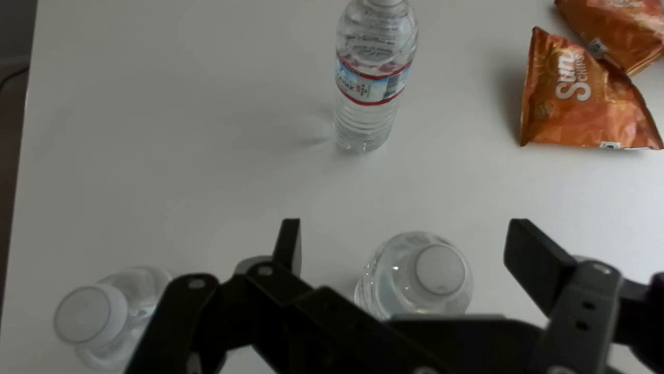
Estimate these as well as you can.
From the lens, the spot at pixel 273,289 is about 4 in away.
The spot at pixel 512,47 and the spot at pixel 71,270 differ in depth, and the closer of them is the spot at pixel 71,270.
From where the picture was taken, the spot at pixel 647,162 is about 17 in away.
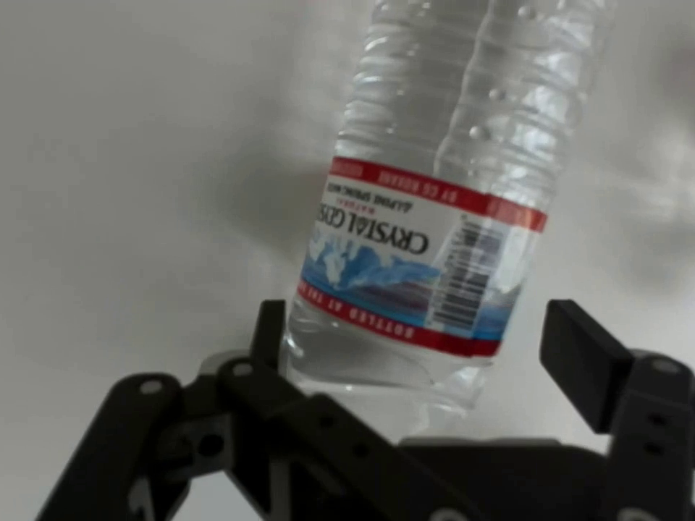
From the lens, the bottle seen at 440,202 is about 5 in away.
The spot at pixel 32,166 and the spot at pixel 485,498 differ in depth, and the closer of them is the spot at pixel 485,498.
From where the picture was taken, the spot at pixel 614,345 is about 5 in away.
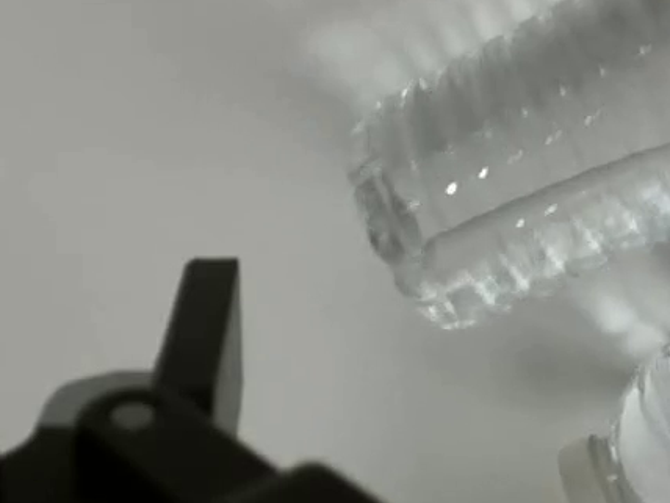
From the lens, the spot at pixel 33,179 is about 13 in away.
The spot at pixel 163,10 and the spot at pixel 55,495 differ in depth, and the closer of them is the spot at pixel 55,495.
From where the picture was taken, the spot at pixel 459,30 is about 12 in away.
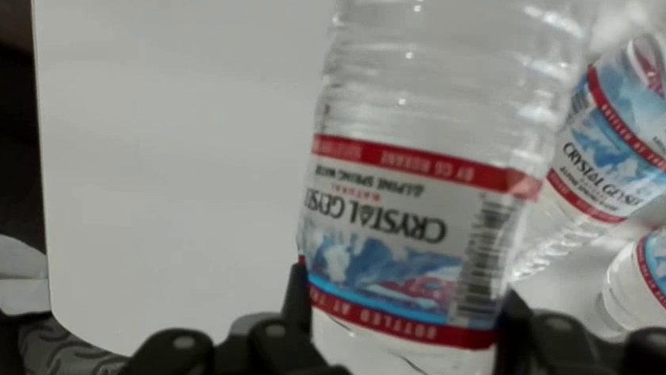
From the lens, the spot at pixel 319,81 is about 12 in away.
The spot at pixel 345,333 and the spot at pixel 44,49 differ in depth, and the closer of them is the spot at pixel 345,333.
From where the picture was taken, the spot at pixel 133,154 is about 14 in away.
